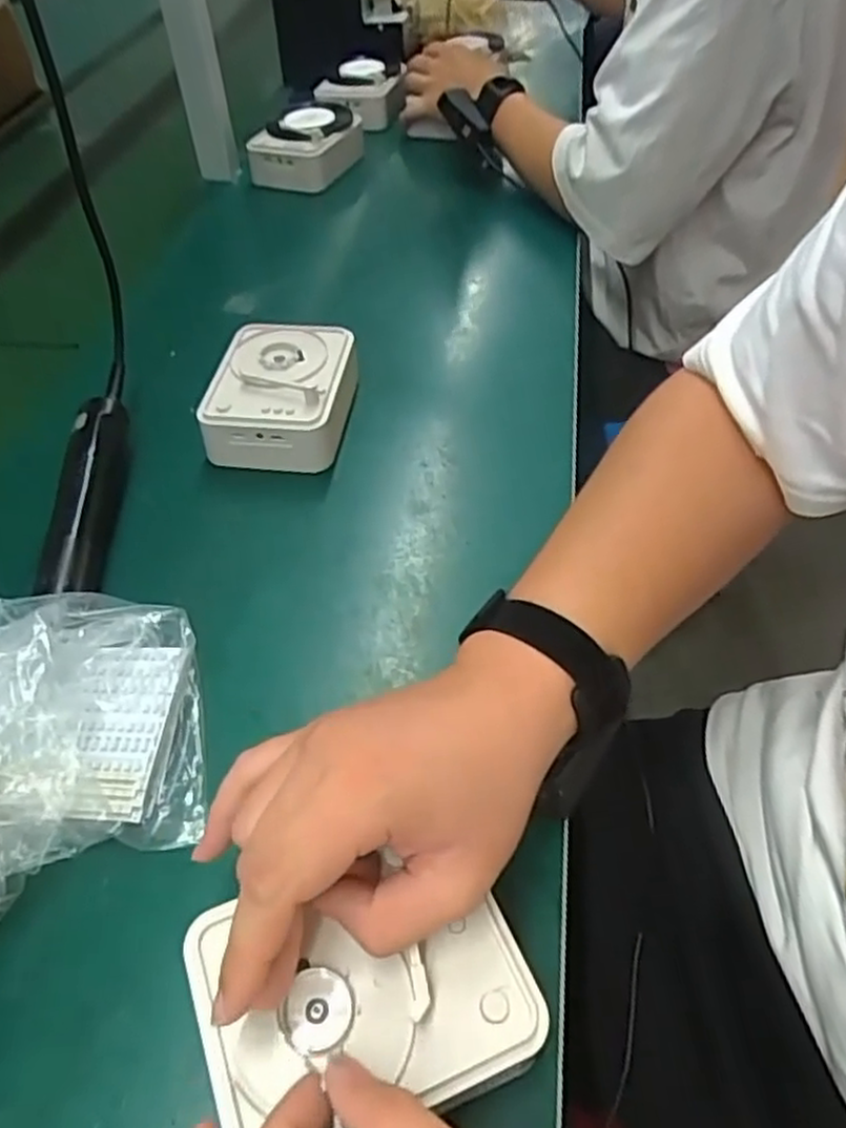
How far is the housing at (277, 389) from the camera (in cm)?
57.6
